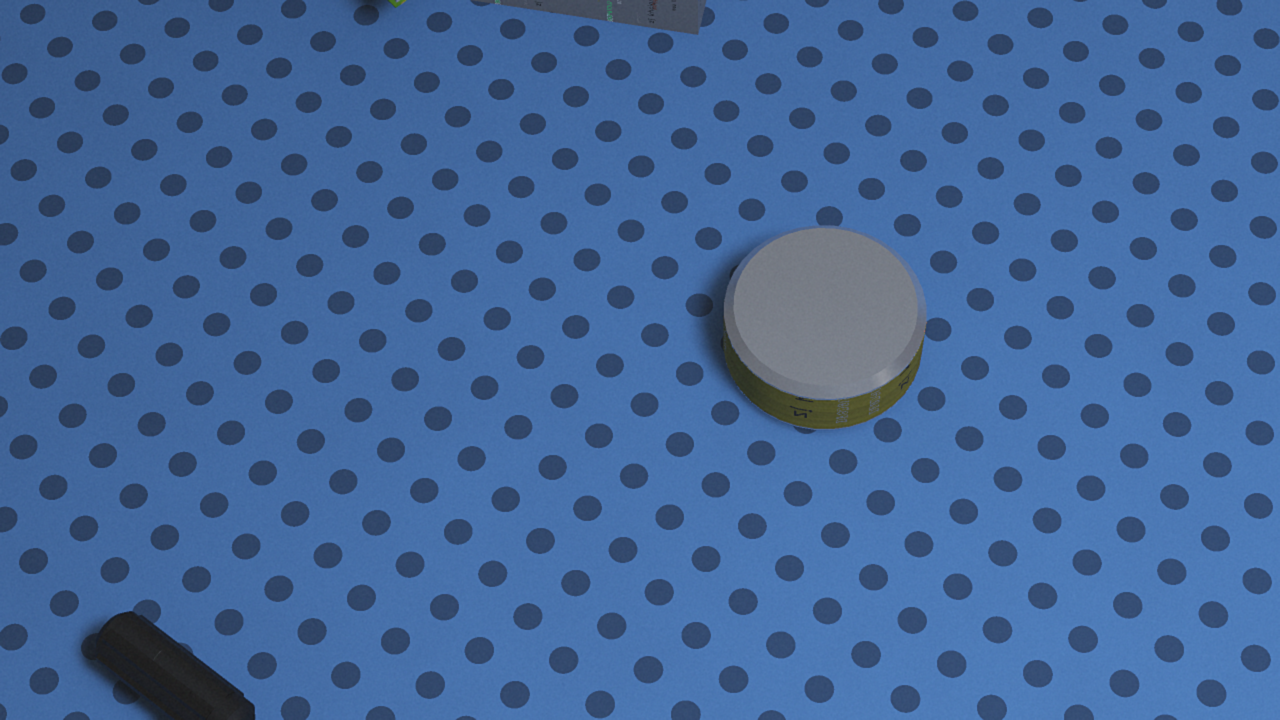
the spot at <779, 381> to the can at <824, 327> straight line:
3.1 cm
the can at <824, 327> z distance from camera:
110.6 cm
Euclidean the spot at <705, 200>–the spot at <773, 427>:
11.8 cm
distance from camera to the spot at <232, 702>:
104.1 cm
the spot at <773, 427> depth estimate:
112.3 cm
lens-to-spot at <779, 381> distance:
109.6 cm
